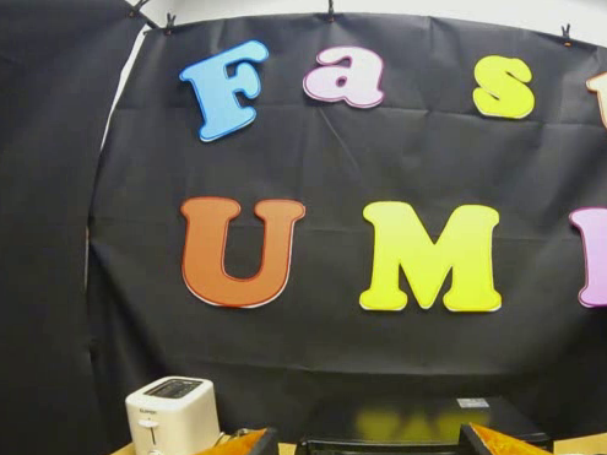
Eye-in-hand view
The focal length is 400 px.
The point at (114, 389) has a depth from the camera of 85 centimetres.
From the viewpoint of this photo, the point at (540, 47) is 91 centimetres away.
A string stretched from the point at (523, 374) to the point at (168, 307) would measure 84 centimetres.
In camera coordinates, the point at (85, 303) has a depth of 85 centimetres.
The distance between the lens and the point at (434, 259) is 83 centimetres.
